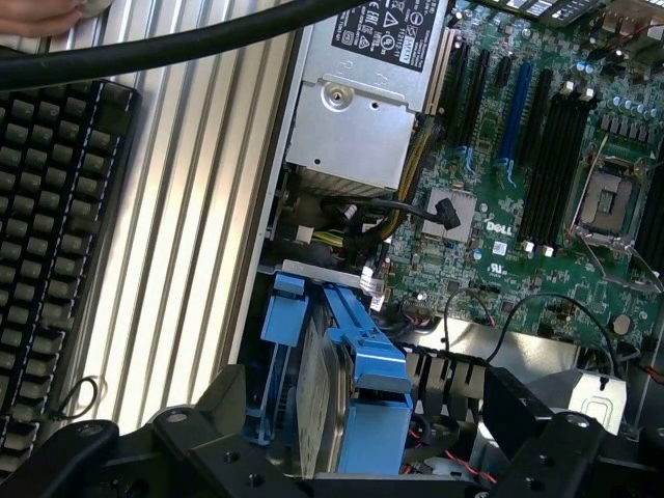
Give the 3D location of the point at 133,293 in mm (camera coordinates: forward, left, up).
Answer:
(374, 183, -36)

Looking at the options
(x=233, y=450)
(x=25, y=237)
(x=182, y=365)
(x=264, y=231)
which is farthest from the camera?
(x=182, y=365)

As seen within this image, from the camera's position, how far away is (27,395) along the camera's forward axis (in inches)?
13.25

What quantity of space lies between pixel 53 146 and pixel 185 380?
0.23 meters

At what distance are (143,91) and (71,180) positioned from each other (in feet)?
0.33

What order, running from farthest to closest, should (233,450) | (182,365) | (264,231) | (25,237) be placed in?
(182,365) → (25,237) → (264,231) → (233,450)

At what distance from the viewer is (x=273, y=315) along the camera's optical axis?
229mm

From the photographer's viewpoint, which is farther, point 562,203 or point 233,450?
point 562,203

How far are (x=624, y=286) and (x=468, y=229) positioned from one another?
0.18m

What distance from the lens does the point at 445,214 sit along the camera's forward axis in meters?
0.32

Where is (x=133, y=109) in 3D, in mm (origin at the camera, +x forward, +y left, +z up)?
(347, 170, 124)

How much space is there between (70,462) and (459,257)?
353mm

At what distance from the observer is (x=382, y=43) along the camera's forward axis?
0.21 metres

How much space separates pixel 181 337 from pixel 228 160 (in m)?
0.17

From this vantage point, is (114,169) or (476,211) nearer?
(114,169)

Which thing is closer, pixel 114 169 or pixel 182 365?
pixel 114 169

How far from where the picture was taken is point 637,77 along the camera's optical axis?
0.39 meters

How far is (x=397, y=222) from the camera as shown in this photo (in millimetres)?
299

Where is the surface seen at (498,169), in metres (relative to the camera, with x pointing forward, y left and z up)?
(0.383, -0.157, 0.079)

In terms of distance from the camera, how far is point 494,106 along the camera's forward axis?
379 millimetres

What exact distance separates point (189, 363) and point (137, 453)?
30.8cm

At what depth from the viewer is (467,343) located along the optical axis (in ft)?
1.32

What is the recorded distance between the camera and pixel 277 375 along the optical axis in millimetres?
260
